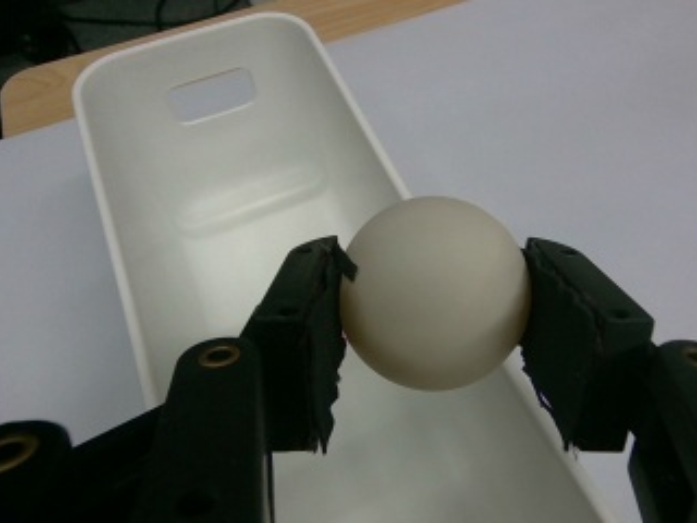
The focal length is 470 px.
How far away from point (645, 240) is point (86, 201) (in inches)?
12.64

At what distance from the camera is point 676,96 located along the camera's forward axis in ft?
0.969

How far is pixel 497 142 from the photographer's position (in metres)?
0.287

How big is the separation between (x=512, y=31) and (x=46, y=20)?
1581 mm

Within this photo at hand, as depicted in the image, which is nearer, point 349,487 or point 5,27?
point 349,487

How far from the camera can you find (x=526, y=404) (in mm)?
121

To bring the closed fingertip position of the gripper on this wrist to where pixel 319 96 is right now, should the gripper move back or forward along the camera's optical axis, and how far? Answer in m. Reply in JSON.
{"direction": "forward", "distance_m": 0.107}

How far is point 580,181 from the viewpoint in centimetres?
26.8

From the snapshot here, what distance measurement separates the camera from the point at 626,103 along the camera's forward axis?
11.65 inches

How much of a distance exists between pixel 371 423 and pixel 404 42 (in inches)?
10.38

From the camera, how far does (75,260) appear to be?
0.272 m

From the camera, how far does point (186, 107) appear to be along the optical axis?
319mm

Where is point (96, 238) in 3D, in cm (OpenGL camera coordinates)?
(-14.1, 1.3, -27.8)

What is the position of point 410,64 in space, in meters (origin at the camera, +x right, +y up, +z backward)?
(0.044, 0.137, -0.326)

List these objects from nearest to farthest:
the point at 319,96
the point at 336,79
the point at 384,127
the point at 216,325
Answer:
the point at 336,79, the point at 319,96, the point at 216,325, the point at 384,127

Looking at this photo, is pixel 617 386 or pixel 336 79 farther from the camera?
pixel 336 79

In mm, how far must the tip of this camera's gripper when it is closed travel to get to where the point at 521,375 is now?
33

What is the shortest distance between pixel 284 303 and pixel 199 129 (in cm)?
18.8

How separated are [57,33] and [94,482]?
5.633 feet

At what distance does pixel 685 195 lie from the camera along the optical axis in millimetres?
258

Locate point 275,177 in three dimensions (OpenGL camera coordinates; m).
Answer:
(-0.041, 0.048, -0.276)

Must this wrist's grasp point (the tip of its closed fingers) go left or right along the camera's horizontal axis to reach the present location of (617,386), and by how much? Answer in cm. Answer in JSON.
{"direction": "right", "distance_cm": 2.3}

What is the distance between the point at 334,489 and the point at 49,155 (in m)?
0.266

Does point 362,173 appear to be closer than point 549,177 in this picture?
Yes

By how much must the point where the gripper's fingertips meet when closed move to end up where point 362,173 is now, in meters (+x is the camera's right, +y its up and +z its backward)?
(-0.013, 0.044, -0.086)

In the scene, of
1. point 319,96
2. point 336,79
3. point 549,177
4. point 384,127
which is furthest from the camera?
point 384,127

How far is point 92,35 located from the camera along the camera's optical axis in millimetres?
1449
